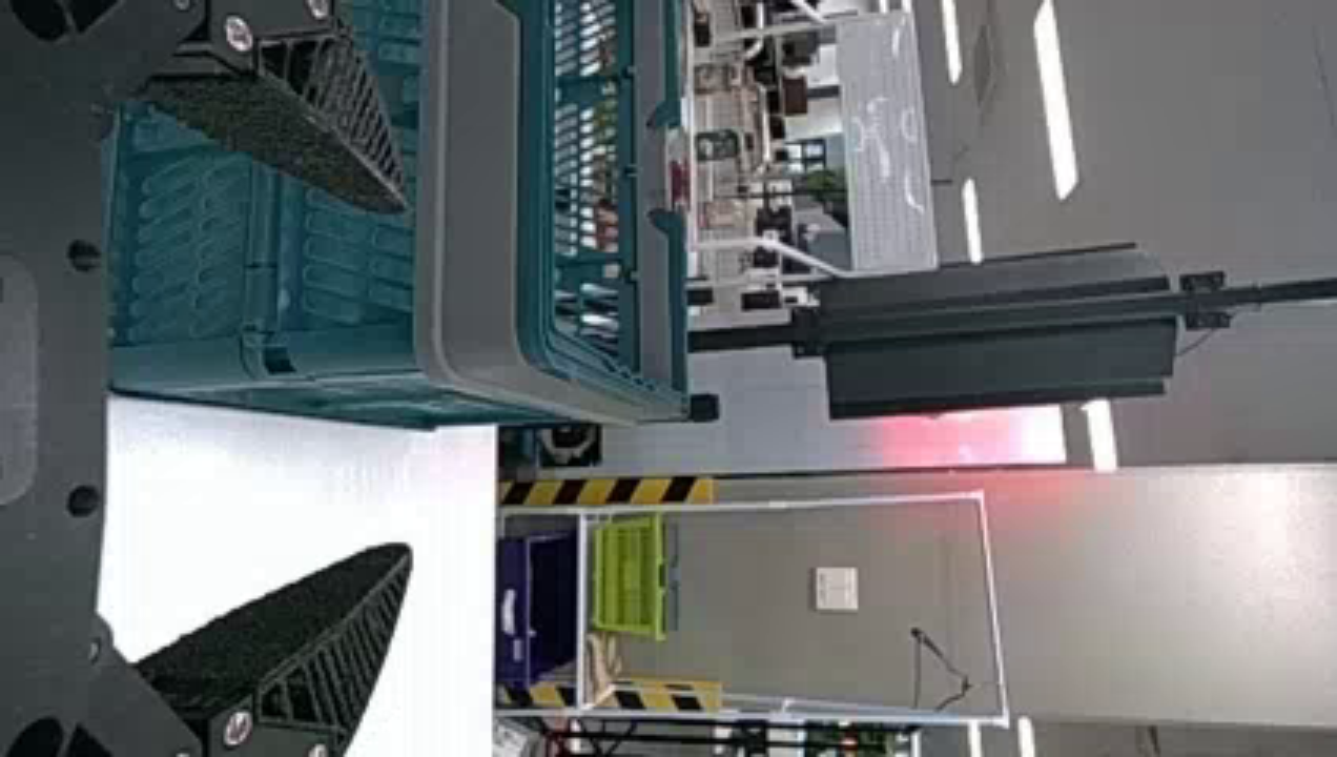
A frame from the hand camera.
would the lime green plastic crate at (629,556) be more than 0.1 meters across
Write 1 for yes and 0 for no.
1
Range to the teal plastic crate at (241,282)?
Roughly 0.320 meters.
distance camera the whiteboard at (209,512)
Roughly 0.395 meters.
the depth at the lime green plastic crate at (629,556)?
Roughly 1.955 meters.
